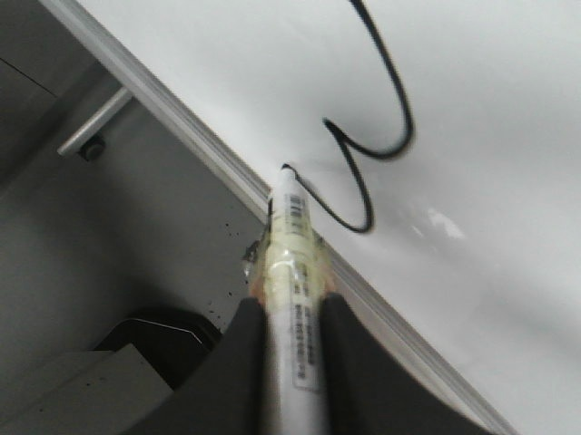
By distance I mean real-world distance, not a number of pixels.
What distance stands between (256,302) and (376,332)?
0.312 feet

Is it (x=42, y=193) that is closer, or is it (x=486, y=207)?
(x=486, y=207)

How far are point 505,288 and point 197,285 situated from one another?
38.96 inches

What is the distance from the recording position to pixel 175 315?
3.415ft

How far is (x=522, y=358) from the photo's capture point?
148mm

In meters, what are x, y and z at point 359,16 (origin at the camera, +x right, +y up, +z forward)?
(0.018, 0.054, 0.126)

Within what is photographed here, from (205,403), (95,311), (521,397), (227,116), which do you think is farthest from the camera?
(95,311)

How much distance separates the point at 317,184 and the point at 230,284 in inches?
36.11

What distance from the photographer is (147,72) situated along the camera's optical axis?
21.6 cm

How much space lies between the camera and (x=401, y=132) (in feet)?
0.447

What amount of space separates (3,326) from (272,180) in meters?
1.198

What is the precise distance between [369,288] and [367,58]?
9.5 cm

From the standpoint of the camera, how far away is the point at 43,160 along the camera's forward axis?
3.903ft

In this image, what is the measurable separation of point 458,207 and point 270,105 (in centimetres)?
7.9

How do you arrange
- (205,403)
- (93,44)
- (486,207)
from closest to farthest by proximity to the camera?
(205,403), (486,207), (93,44)

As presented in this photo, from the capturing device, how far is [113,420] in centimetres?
69.6

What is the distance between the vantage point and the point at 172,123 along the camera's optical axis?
216 millimetres

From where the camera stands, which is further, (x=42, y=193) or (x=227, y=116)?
(x=42, y=193)

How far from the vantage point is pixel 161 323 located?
959 mm

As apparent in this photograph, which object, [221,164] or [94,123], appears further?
[94,123]

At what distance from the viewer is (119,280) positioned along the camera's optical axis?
109.9cm

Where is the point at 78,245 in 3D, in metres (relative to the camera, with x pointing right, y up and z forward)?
(-0.546, -0.094, 1.132)

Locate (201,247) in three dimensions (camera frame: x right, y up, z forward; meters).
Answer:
(-0.228, -0.098, 1.086)
